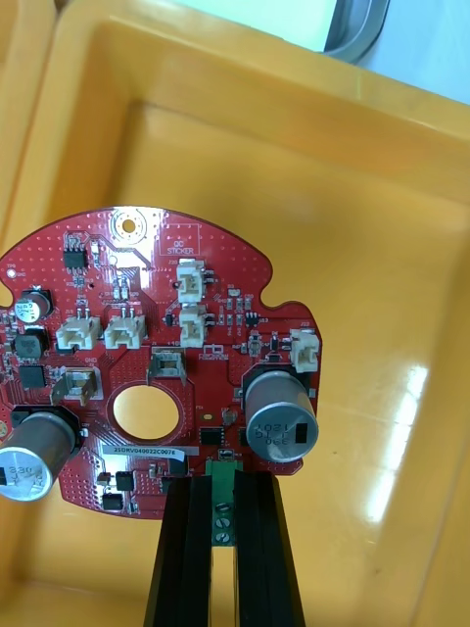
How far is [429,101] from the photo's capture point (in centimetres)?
17.4

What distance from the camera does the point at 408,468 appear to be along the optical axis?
0.832ft

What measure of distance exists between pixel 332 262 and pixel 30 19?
7.56 inches

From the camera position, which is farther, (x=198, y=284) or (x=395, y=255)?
(x=395, y=255)

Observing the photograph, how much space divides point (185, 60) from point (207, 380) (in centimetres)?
15.0

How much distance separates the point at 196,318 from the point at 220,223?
14.8cm

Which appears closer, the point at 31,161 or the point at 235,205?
the point at 31,161

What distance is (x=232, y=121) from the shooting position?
221 mm

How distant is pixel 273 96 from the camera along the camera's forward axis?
183 millimetres

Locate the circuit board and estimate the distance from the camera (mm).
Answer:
(225, 294), 97 mm

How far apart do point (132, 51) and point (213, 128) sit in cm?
6.4

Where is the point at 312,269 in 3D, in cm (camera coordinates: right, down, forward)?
(5.4, -2.1, 23.9)

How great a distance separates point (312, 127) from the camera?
0.668ft

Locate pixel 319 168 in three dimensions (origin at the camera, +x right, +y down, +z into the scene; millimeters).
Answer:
(58, -83, 236)

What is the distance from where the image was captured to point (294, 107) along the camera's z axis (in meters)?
0.188

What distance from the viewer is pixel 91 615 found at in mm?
231

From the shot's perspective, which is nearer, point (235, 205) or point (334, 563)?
point (235, 205)

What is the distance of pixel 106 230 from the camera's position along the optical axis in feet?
0.304
